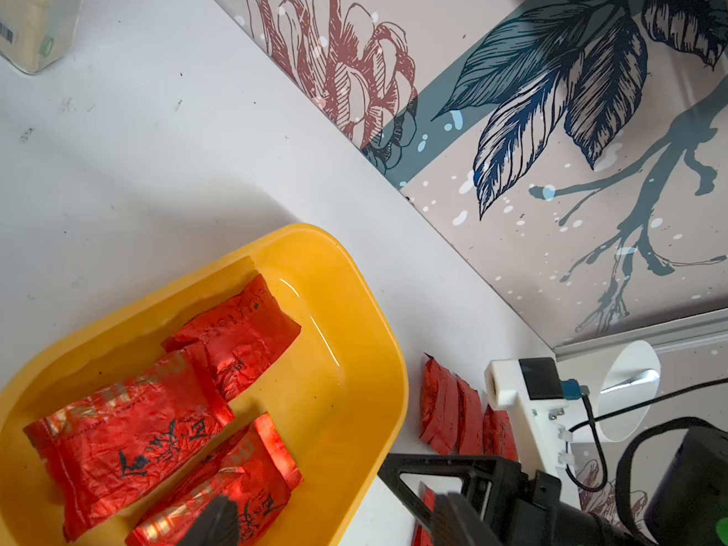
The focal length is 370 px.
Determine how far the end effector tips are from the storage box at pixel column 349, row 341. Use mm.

approx 235 mm

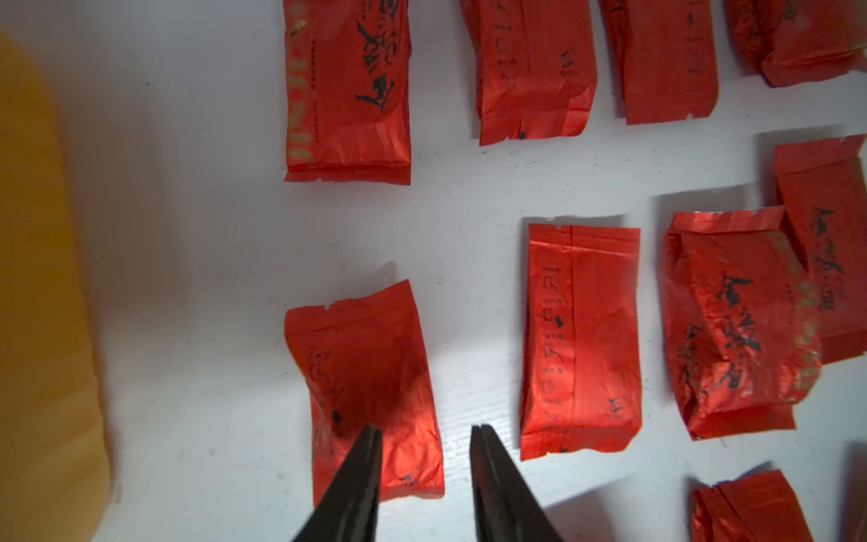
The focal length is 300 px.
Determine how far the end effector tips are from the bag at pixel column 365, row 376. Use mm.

approx 38 mm

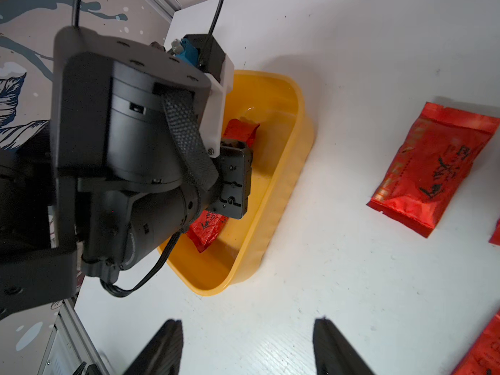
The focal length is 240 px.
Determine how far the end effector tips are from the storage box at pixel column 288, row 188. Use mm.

approx 204 mm

